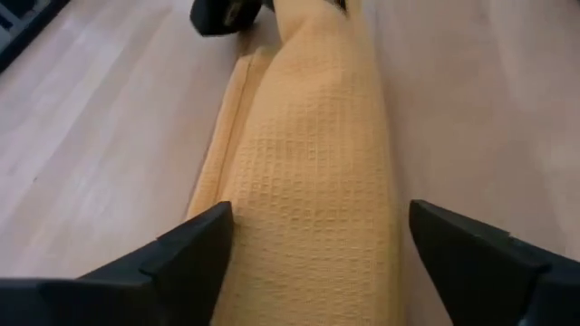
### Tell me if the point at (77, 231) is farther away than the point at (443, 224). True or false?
true

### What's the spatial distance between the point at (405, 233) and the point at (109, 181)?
Around 22.4 cm.

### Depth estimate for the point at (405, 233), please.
The point at (405, 233) sits about 14.5 cm away.

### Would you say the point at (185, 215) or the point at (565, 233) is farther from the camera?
The point at (185, 215) is more distant.

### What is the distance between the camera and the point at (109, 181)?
I'd estimate 23.6 cm.

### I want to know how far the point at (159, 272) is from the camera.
The point at (159, 272) sits about 6.0 cm away.

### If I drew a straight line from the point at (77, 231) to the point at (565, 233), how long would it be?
approx 29.2 cm

